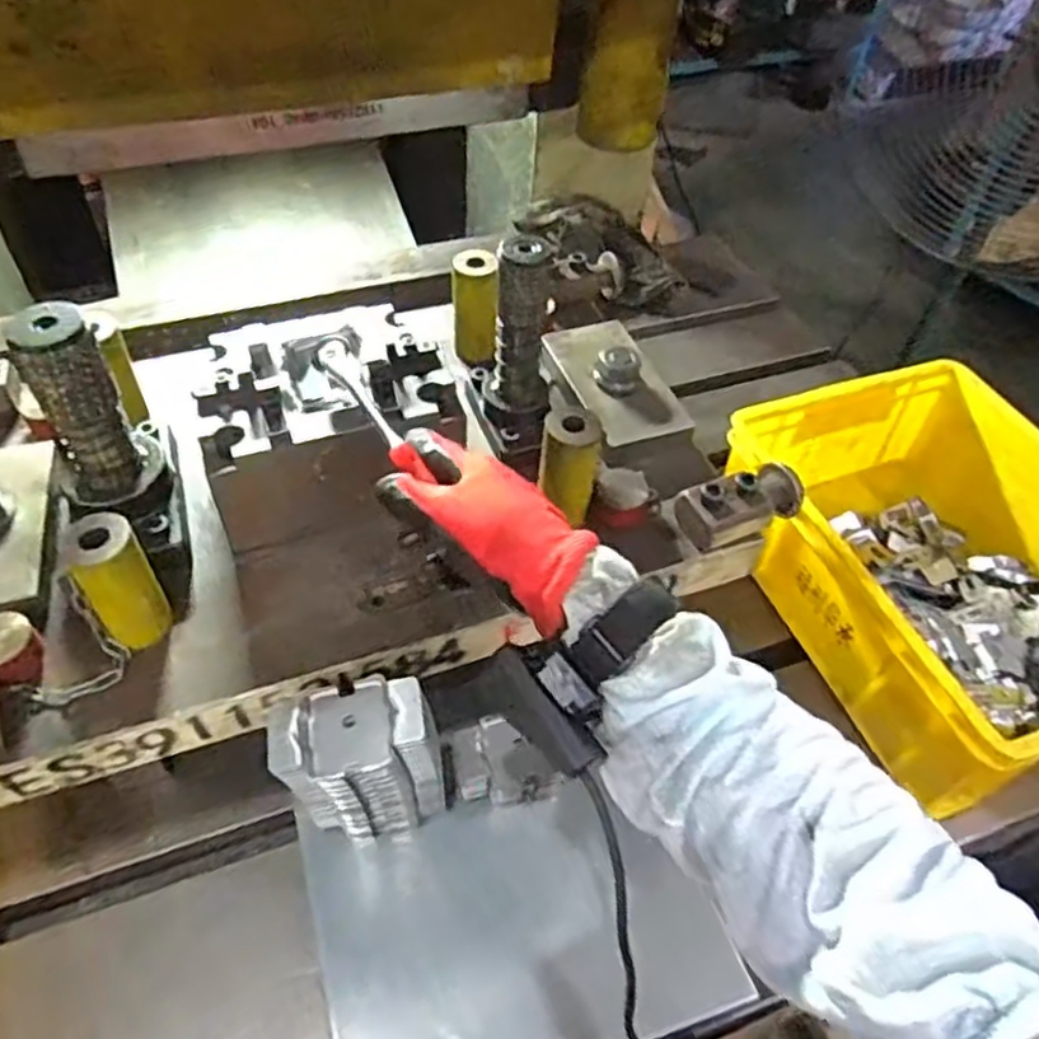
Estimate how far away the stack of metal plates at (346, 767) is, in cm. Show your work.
Edge pixels: (267, 757), (442, 757)
True size ≈ 11.5 cm
Size in pixels = 442 − 267 = 175 px
Focal length ≈ 790 px
Depth = focal length × true size ÷ size in pixels = 790 × 11.5 ÷ 175 = 51.9 cm
